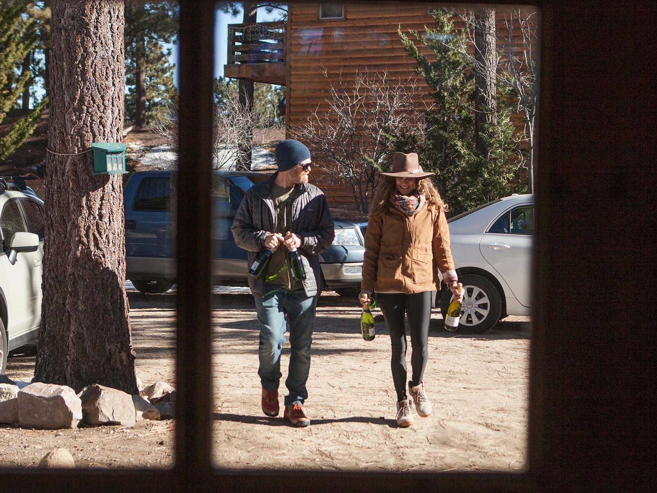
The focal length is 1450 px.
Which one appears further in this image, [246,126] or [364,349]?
[246,126]

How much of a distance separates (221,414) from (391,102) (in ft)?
48.9

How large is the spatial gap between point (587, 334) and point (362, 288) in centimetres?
585

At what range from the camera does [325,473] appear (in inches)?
88.3

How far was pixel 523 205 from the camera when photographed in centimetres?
1340

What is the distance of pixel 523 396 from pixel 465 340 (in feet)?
11.1

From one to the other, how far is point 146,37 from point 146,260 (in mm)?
30021

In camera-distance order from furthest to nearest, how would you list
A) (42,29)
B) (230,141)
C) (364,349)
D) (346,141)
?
(42,29), (230,141), (346,141), (364,349)

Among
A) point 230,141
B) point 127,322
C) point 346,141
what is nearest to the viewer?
point 127,322

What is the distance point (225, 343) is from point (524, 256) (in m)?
3.11

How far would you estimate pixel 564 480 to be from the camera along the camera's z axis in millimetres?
2307

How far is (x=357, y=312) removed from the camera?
57.4 feet

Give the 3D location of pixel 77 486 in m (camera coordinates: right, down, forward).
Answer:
(-0.39, 0.37, 2.23)

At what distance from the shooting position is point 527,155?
21270mm

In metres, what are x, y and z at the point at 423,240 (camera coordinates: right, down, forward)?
(0.53, -0.04, 8.09)

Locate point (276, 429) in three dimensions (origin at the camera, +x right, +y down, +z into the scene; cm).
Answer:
(-31, 110, 869)

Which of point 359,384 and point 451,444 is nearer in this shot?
point 451,444

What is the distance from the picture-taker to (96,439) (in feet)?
27.0

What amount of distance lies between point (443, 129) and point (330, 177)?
3.91 metres

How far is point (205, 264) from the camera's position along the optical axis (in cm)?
220

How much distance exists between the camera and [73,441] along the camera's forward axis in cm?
810

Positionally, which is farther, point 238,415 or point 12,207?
point 12,207

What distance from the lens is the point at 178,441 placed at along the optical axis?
228cm
